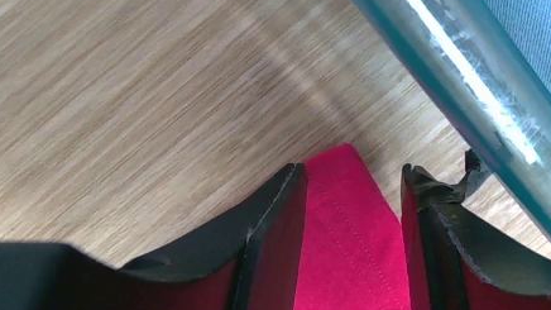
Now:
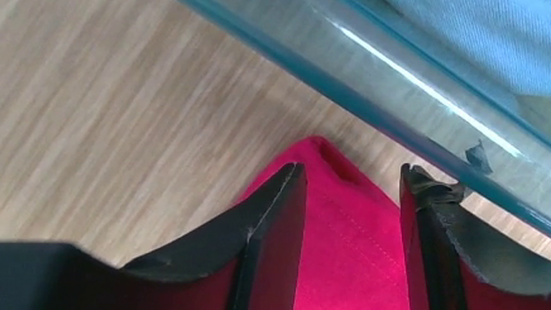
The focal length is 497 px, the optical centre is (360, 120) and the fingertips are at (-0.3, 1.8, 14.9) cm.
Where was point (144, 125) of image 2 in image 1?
[180, 100]
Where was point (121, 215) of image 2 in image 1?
[129, 186]
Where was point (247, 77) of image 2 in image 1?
[295, 76]
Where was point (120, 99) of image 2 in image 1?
[163, 67]
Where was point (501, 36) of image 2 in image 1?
out of view
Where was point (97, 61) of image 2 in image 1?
[151, 24]
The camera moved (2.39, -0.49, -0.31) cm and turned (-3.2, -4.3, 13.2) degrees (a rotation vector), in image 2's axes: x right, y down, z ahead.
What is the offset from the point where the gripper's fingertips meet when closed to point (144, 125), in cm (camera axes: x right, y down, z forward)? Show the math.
In image 1: (180, 100)
Lens distortion: small
With the camera's turn undone = (180, 100) rotated by (3.2, 4.3, -13.2) degrees = (218, 110)
Parallax in x = 218 − 144 = 74 px
Pixels from centre = 218 − 360 = -142 px
Depth = (focal length × move right − pixels from centre × move ahead) ÷ parallax = (497 × 2.39 − (-142) × (-0.31)) ÷ 74 = (1187.83 − 44.02) ÷ 74 = 1143.81 ÷ 74 = 15.5 cm
Right of the camera = (x − centre x) × depth ÷ focal length = (144 − 360) × 15.5 ÷ 497 = -6.7 cm
Down from the camera = (y − centre y) × depth ÷ focal length = (125 − 120) × 15.5 ÷ 497 = 0.2 cm
From the fingertips = (right, down, depth) − fingertips = (-6.7, 0.2, 15.5) − (-0.3, 1.8, 14.9) = (-6.4, -1.6, 0.6) cm
Would the fingertips close on that exact spot? no
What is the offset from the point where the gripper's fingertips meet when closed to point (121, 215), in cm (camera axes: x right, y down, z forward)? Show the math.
In image 1: (129, 186)
Lens distortion: small
With the camera's turn undone = (129, 186) rotated by (3.2, 4.3, -13.2) degrees = (191, 201)
Parallax in x = 191 − 121 = 70 px
Pixels from centre = 191 − 360 = -169 px
Depth = (focal length × move right − pixels from centre × move ahead) ÷ parallax = (497 × 2.39 − (-169) × (-0.31)) ÷ 70 = (1187.83 − 52.39) ÷ 70 = 1135.44 ÷ 70 = 16.2 cm
Right of the camera = (x − centre x) × depth ÷ focal length = (121 − 360) × 16.2 ÷ 497 = -7.8 cm
Down from the camera = (y − centre y) × depth ÷ focal length = (215 − 120) × 16.2 ÷ 497 = 3.1 cm
From the fingertips = (right, down, depth) − fingertips = (-7.8, 3.1, 16.2) − (-0.3, 1.8, 14.9) = (-7.5, 1.3, 1.3) cm
Would the fingertips close on that exact spot? no
